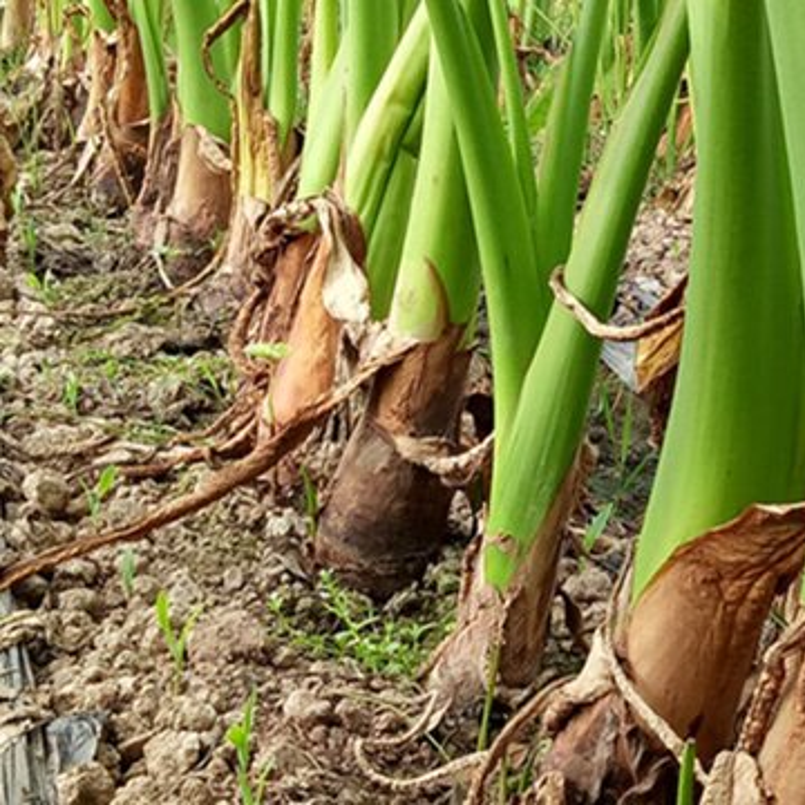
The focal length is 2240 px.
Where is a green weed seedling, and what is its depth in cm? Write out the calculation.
Position in the image: (175, 633)
Edge pixels: (166, 591), (180, 689)
Span in the image = √((180 − 166)² + (689 − 591)²) = 99 px
Actual span ≈ 5.4 cm
Depth = focal length × actual span / span in the image = 2240 × 5.4 / 99 = 122.2 cm
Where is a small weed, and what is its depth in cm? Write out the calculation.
Position in the image: (361, 631)
Edge pixels: (269, 609), (430, 647)
Span in the image = √((430 − 269)² + (647 − 609)²) = 165 px
Actual span ≈ 9.1 cm
Depth = focal length × actual span / span in the image = 2240 × 9.1 / 165 = 123.5 cm
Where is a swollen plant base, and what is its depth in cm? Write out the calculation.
Position in the image: (392, 484)
Edge pixels: (361, 589), (446, 329)
Span in the image = √((446 − 361)² + (589 − 329)²) = 274 px
Actual span ≈ 15.5 cm
Depth = focal length × actual span / span in the image = 2240 × 15.5 / 274 = 126.7 cm
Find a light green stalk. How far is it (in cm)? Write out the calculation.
Position in the image: (437, 231)
Edge pixels: (434, 338), (437, 57)
Span in the image = √((437 − 434)² + (338 − 57)²) = 281 px
Actual span ≈ 15.6 cm
Depth = focal length × actual span / span in the image = 2240 × 15.6 / 281 = 124.4 cm
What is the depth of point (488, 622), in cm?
114.4
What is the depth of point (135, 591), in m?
1.272
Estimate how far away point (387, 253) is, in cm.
131.8
